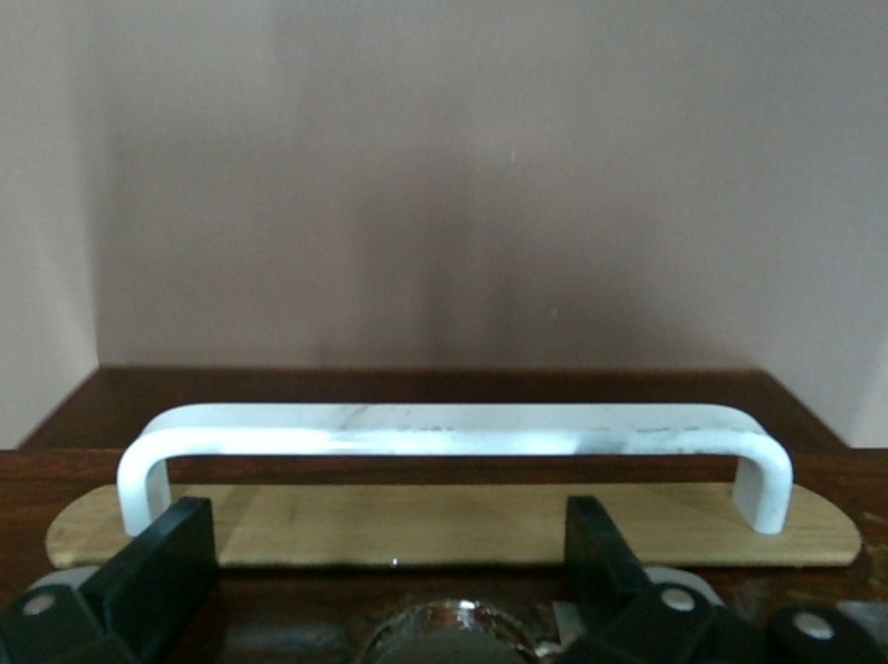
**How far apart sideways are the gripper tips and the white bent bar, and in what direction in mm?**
left 42

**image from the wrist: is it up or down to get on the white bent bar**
up

